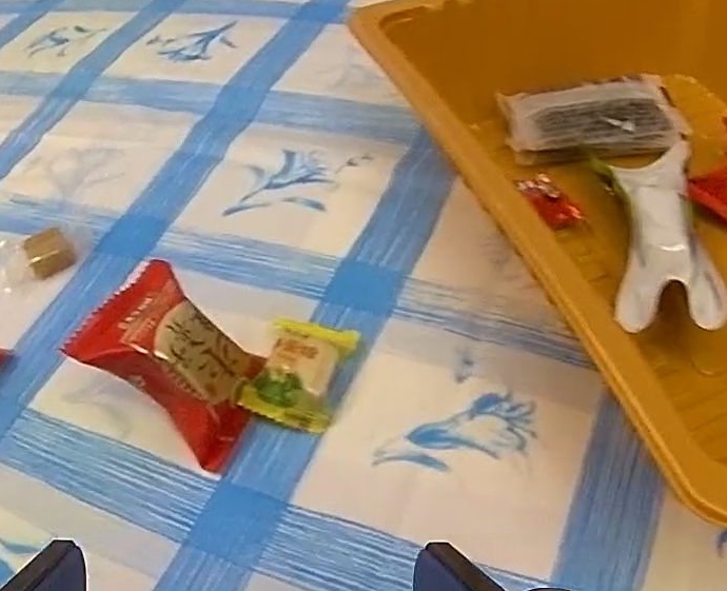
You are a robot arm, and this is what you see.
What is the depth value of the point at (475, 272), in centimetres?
approx. 31.8 cm
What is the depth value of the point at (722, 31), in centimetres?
approx. 36.8 cm
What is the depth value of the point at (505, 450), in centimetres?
approx. 25.9 cm
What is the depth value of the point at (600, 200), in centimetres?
approx. 33.7 cm
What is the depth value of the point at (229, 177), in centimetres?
approx. 37.7 cm
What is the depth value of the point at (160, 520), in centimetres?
approx. 25.0 cm
